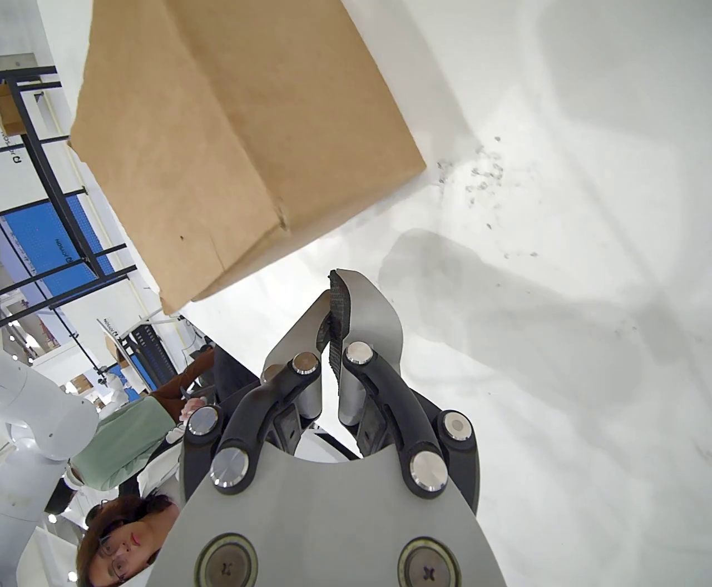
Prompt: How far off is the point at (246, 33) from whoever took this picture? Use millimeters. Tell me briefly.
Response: Depth: 66mm.

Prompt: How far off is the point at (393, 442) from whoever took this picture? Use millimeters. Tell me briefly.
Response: Depth: 66mm.

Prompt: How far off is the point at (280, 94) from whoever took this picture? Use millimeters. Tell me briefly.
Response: Depth: 69mm.

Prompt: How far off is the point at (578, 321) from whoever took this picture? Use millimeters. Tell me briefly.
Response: Depth: 94mm.

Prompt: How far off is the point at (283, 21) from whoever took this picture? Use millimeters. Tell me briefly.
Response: Depth: 74mm.

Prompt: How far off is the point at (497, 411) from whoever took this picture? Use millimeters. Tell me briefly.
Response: Depth: 137mm.

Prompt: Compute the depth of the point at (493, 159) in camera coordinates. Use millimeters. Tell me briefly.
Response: Estimated at 89mm.

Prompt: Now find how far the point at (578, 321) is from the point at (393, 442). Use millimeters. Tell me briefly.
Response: About 84mm.

